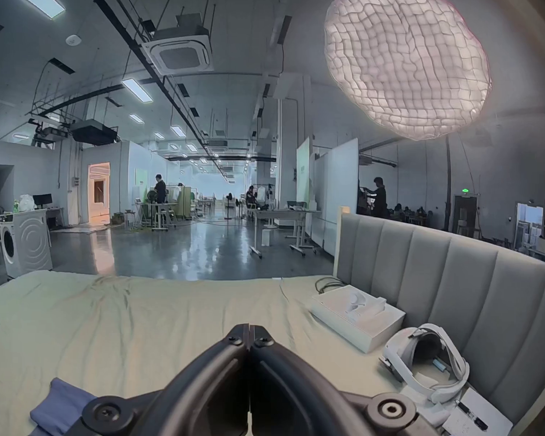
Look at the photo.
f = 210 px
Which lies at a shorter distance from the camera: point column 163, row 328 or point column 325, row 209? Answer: point column 163, row 328
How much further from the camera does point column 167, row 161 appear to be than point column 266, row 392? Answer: approx. 675.7 cm
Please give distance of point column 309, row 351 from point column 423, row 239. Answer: approx. 49.3 cm
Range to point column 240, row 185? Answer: approx. 721.5 cm
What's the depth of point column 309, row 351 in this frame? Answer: approx. 49.5 cm
